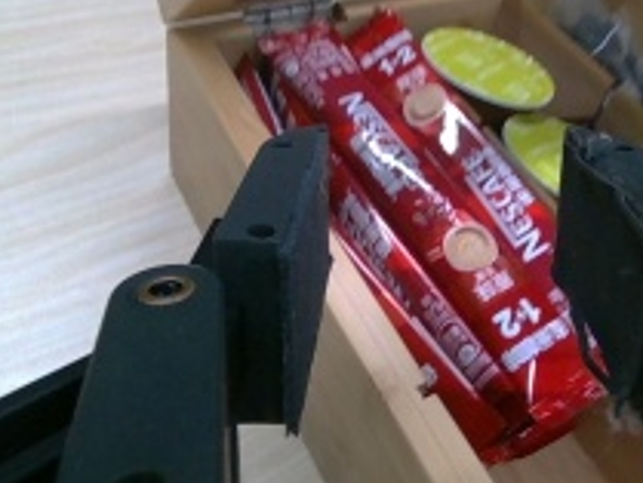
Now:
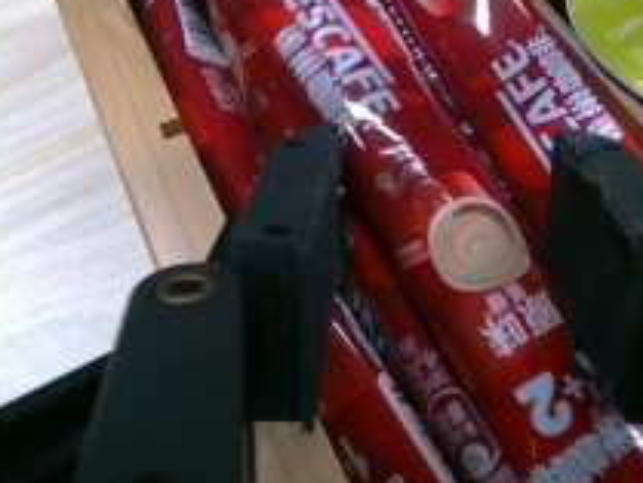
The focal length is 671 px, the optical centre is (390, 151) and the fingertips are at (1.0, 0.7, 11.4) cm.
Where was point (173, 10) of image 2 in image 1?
[270, 117]
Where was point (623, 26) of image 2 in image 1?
[534, 149]
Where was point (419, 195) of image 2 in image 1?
[438, 223]
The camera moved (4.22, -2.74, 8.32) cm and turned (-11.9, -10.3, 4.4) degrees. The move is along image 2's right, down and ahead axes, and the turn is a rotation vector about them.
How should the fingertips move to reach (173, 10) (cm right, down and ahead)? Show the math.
Match in image 1: (270, 117)
Lens distortion: small
With the camera's turn undone = (270, 117) rotated by (11.9, 10.3, -4.4) degrees = (383, -20)
Shift in x = 383 - 173 = 210 px
Pixels from centre = 383 - 390 = -7 px
Depth = (focal length * move right - pixels from centre * move ahead) / shift = (671 * 4.22 - (-7) * 8.32) / 210 = (2831.62 - (-58.24)) / 210 = 2889.86 / 210 = 13.8 cm
Right of the camera = (x - centre x) * depth / focal length = (173 - 390) * 13.8 / 671 = -4.5 cm
Down from the camera = (y - centre y) * depth / focal length = (10 - 151) * 13.8 / 671 = -2.9 cm
From the fingertips = (right, down, depth) - fingertips = (-4.5, -2.9, 13.8) - (1.0, 0.7, 11.4) = (-5.5, -3.6, 2.4) cm
Is that point where the fingertips would close? no
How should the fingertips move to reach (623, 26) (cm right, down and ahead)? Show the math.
Match in image 1: (534, 149)
Lens distortion: small
With the camera's turn undone = (534, 149) rotated by (11.9, 10.3, -4.4) degrees = (666, -14)
Shift in x = 666 - 623 = 43 px
Pixels from centre = 666 - 390 = 276 px
Depth = (focal length * move right - pixels from centre * move ahead) / shift = (671 * 4.22 - 276 * 8.32) / 43 = (2831.62 - 2296.32) / 43 = 535.3 / 43 = 12.4 cm
Right of the camera = (x - centre x) * depth / focal length = (623 - 390) * 12.4 / 671 = 4.3 cm
Down from the camera = (y - centre y) * depth / focal length = (26 - 151) * 12.4 / 671 = -2.3 cm
From the fingertips = (right, down, depth) - fingertips = (4.3, -2.3, 12.4) - (1.0, 0.7, 11.4) = (3.3, -3.0, 1.0) cm
Is that point where the fingertips would close? no
